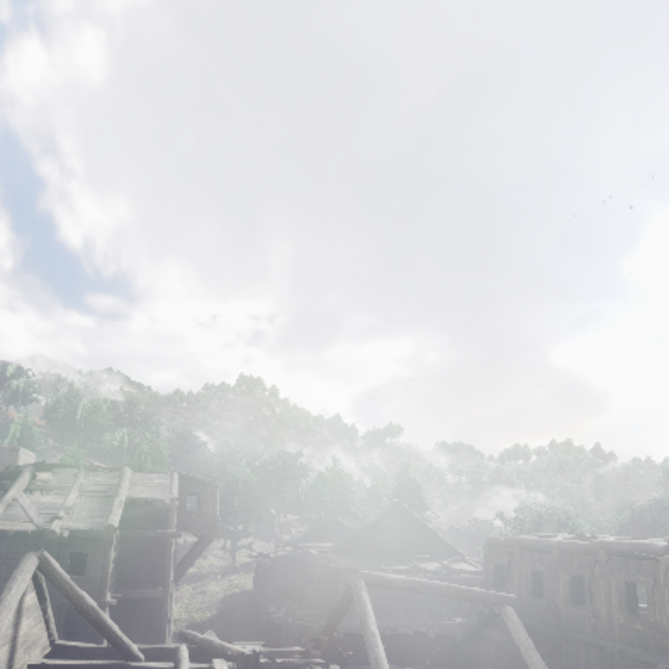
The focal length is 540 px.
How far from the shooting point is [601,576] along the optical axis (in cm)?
1579

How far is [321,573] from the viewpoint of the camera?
2846 centimetres

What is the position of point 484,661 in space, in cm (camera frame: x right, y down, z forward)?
(483, 1061, 1609)

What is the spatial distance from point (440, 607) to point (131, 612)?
17.0 meters

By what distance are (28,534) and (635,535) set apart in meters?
46.9

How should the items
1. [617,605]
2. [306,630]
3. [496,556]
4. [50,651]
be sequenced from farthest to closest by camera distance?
1. [306,630]
2. [496,556]
3. [50,651]
4. [617,605]

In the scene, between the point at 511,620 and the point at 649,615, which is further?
the point at 511,620

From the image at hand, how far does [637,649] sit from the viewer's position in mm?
14048

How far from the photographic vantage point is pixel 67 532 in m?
21.0

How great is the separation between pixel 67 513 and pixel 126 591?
4758 mm

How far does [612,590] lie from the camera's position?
15.3 m

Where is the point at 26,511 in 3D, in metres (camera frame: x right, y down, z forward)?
(-13.08, 7.71, 21.81)

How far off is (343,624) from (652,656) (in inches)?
596

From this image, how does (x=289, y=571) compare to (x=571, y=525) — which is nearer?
(x=571, y=525)

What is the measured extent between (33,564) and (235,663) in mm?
6681

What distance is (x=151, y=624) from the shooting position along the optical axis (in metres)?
25.1

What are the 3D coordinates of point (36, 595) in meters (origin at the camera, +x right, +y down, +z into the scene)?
(-8.65, 7.67, 14.55)

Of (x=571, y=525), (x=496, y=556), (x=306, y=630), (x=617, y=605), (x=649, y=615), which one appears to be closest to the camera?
(x=649, y=615)

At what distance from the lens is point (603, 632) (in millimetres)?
15226

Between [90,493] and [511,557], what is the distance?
62.6ft

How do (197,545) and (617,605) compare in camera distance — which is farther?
(197,545)

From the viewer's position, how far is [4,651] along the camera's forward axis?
12224 mm

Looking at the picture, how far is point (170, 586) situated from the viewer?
24.2 metres
